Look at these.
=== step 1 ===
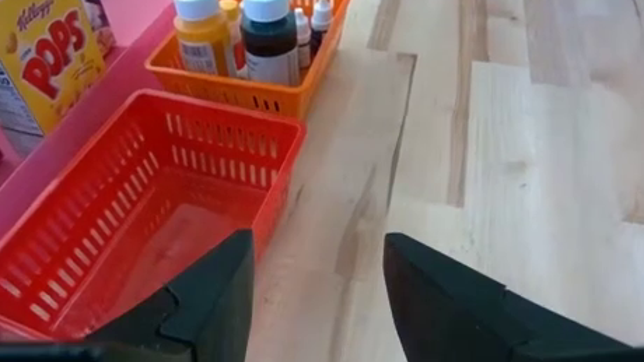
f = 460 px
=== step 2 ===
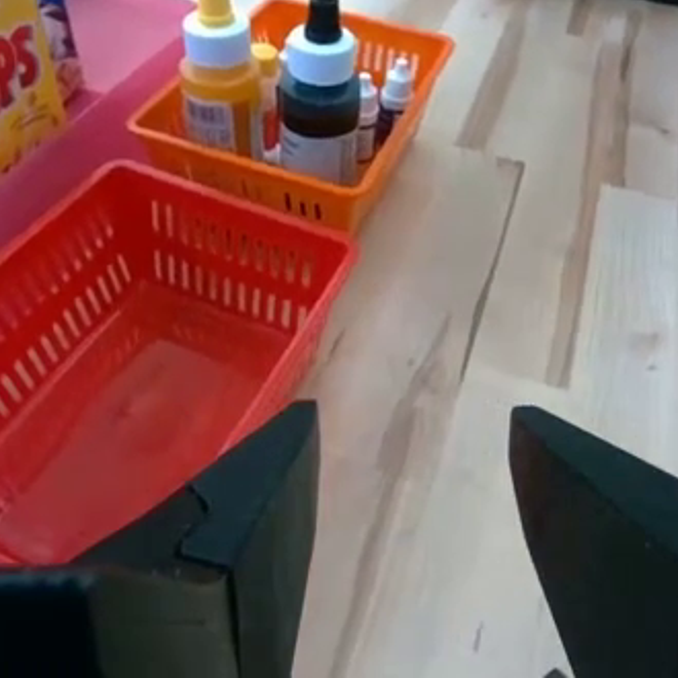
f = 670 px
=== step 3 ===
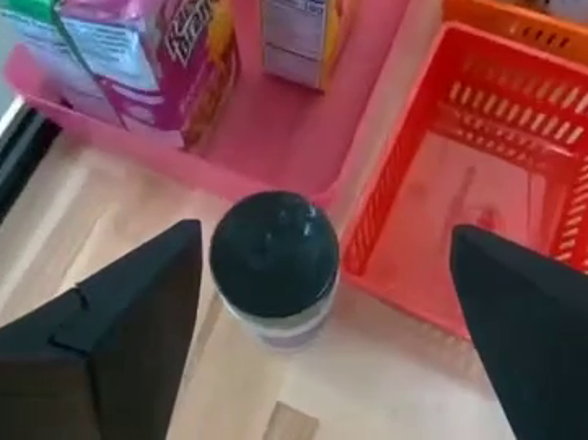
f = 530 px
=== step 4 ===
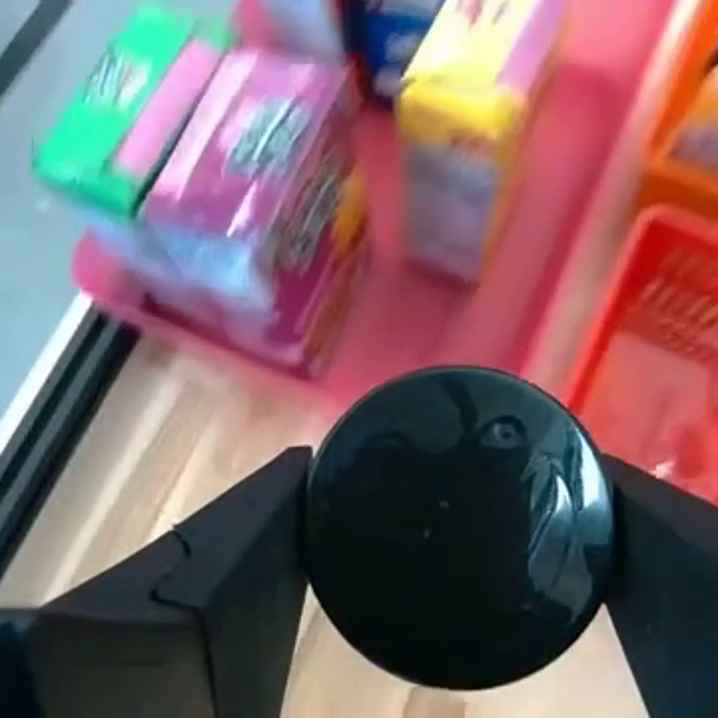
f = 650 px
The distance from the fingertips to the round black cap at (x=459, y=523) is 21 millimeters.
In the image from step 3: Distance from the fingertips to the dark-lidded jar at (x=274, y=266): 72 millimeters.
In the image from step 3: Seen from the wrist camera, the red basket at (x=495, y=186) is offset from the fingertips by 113 millimeters to the right.
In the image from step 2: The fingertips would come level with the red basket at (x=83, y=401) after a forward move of 137 millimeters.
